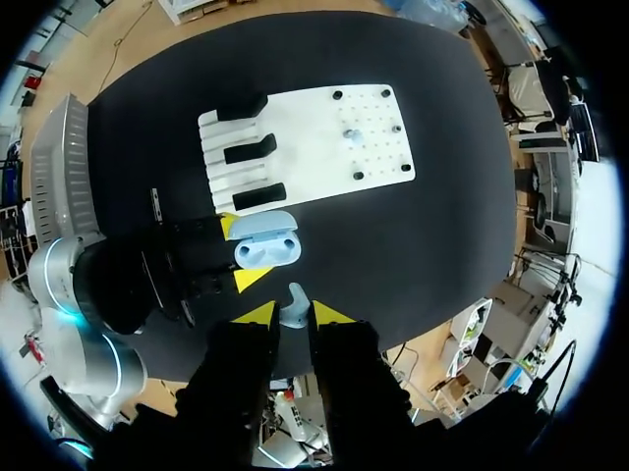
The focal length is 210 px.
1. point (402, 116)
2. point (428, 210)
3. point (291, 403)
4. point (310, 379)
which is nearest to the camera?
point (402, 116)

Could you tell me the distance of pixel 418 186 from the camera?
287 mm

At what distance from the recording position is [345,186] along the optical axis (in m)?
0.274

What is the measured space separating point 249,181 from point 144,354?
0.456m

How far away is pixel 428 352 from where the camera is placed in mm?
1218

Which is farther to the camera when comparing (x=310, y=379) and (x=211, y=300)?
(x=310, y=379)

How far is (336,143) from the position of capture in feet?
0.858

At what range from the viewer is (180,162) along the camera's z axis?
9.88 inches

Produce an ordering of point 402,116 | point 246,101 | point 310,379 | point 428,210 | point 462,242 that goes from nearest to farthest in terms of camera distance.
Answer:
point 246,101, point 402,116, point 428,210, point 462,242, point 310,379

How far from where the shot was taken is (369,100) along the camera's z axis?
25.1cm

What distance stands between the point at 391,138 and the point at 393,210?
0.108 m

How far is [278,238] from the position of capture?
0.481ft

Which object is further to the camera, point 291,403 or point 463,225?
point 291,403

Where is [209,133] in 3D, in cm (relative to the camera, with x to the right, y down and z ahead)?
(-12.6, -13.0, 24.3)

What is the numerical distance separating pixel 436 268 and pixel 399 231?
0.121 meters

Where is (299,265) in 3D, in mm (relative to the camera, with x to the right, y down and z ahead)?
(-4, 52, 295)

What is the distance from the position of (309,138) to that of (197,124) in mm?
163

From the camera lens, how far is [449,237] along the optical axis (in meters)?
0.311

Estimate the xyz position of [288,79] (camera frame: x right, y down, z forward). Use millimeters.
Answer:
(-19, -214, 241)

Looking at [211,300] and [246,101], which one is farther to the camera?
[211,300]

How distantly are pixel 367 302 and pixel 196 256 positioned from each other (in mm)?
272

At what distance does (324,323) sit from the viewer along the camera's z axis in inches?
3.35

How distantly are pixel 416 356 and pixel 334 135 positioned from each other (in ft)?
5.540
